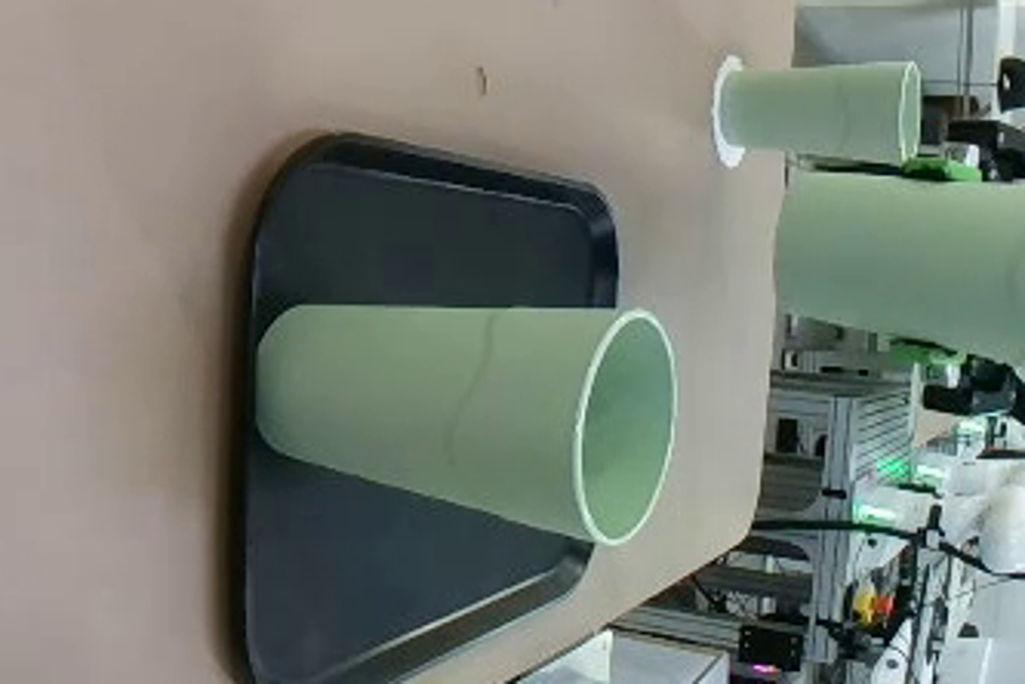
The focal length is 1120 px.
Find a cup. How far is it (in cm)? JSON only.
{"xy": [527, 417], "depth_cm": 37.3}
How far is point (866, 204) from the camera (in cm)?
47.9
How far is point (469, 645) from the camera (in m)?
0.593
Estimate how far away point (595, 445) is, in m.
0.448
